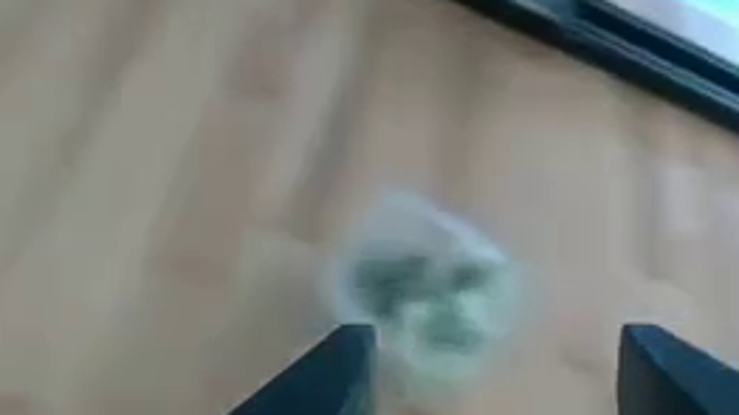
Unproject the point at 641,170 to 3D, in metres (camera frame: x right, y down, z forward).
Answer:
(0.192, -0.026, 0.636)

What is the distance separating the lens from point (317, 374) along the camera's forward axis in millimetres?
90

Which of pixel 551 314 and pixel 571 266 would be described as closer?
pixel 551 314

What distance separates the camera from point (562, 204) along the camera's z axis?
57.7 centimetres

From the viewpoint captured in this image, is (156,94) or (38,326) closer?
(38,326)

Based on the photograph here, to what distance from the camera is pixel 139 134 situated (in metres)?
0.479

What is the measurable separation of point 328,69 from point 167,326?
221 millimetres

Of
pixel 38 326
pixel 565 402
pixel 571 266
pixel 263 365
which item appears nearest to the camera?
pixel 38 326

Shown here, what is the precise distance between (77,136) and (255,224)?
9.6cm

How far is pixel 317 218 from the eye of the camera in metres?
0.487

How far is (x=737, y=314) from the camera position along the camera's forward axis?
1.875 ft

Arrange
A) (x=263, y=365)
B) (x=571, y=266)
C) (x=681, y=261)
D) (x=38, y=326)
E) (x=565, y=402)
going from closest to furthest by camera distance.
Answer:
1. (x=38, y=326)
2. (x=263, y=365)
3. (x=565, y=402)
4. (x=571, y=266)
5. (x=681, y=261)

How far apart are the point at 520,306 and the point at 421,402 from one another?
3.84 inches

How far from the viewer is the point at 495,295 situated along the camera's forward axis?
16.50 inches

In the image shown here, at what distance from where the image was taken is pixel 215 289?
1.426ft

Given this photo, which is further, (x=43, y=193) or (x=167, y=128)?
(x=167, y=128)

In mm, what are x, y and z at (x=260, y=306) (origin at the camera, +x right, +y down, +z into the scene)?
(-50, 47, 438)

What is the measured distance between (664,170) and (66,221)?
1.355 feet

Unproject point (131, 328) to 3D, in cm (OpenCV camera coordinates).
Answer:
(-10.2, 5.2, 40.5)

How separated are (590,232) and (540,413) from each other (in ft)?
0.490

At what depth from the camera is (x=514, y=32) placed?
688 mm

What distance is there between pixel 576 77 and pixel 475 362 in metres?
0.347

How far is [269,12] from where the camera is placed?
0.586 m
